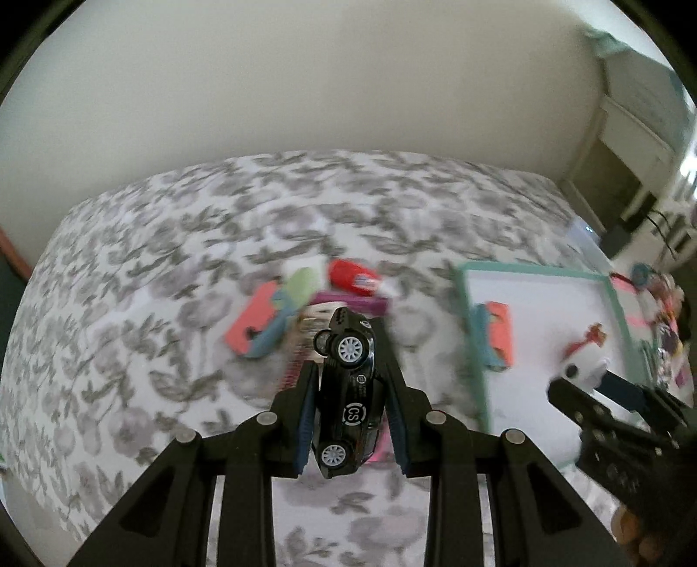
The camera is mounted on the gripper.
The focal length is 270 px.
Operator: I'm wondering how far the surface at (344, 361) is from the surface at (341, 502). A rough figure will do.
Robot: roughly 0.17 meters
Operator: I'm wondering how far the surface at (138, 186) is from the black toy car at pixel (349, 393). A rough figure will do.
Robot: roughly 0.62 meters
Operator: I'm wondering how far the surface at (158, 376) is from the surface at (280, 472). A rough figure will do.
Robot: roughly 0.24 meters
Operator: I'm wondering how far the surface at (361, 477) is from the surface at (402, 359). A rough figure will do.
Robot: roughly 0.12 meters
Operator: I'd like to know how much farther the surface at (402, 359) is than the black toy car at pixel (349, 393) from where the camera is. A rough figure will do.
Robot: 0.15 meters more distance.
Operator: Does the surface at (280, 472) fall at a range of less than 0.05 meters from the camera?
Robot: no
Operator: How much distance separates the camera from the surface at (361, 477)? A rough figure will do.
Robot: Maybe 0.19 meters.
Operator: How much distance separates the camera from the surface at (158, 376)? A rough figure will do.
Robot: 0.23 meters, roughly.
